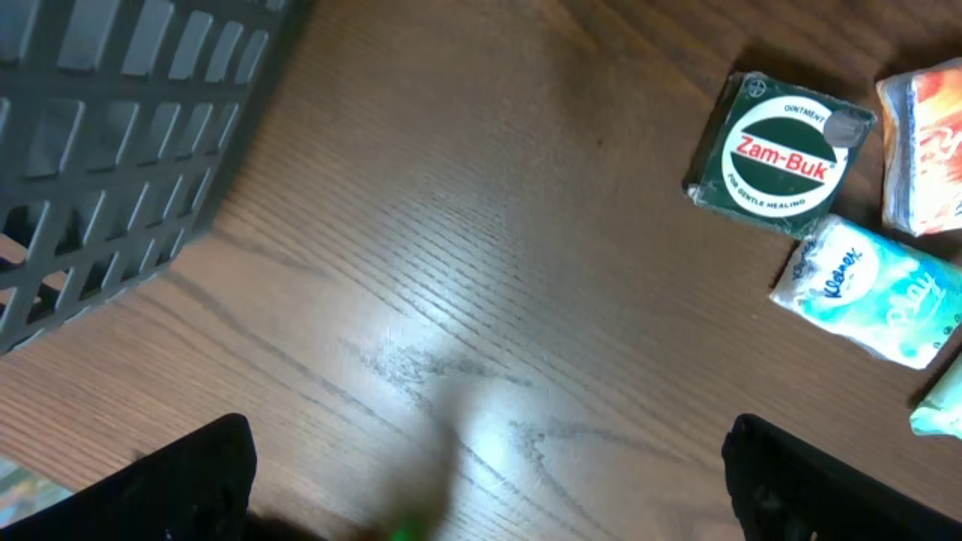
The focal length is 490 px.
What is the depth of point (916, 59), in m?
0.232
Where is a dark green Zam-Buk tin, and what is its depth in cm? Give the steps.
Location: (786, 134)
Opposite edges: (705, 131), (844, 177)
Size in pixels = √((844 - 705)² + (177 - 131)²) = 146 px
Real size ≈ 6.6 cm
Distance = focal length · real size / size in pixels = 490 · 6.6 / 146 = 22.2 cm
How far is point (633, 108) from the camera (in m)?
0.255
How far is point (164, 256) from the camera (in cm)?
25.7
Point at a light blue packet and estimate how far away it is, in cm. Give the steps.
Location: (869, 287)
Opposite edges: (851, 338), (897, 244)
Size in pixels = √((897 - 851)² + (338 - 244)²) = 105 px
Real size ≈ 4.9 cm
Distance = focal length · real size / size in pixels = 490 · 4.9 / 105 = 22.9 cm
